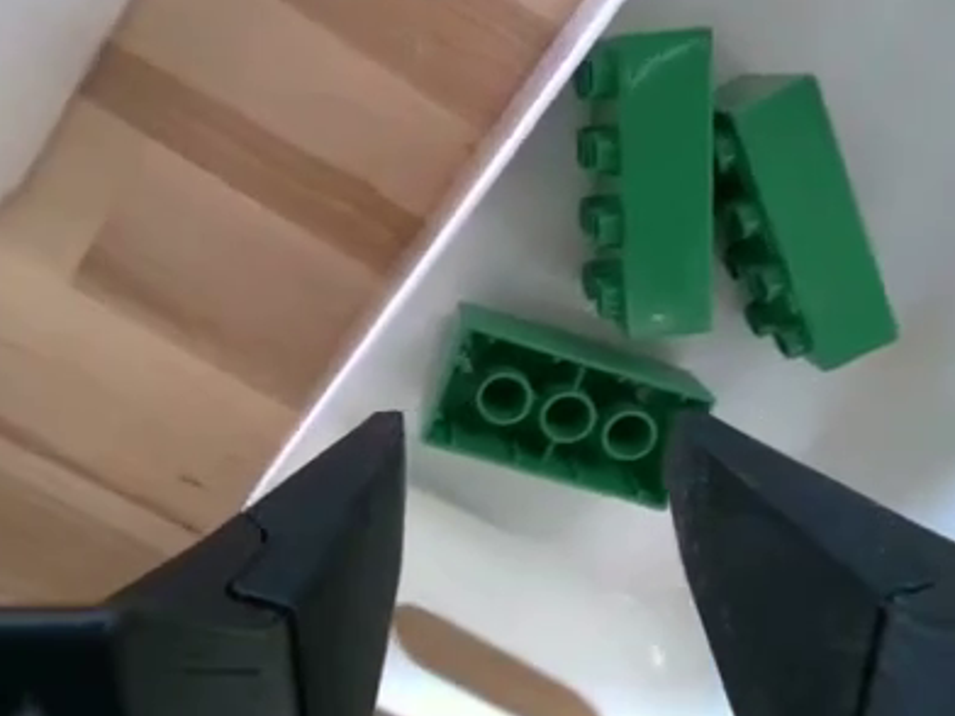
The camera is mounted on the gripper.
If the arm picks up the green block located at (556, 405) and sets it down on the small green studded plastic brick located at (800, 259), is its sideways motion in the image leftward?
no
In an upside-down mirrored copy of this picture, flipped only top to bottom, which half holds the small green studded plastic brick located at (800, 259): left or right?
right
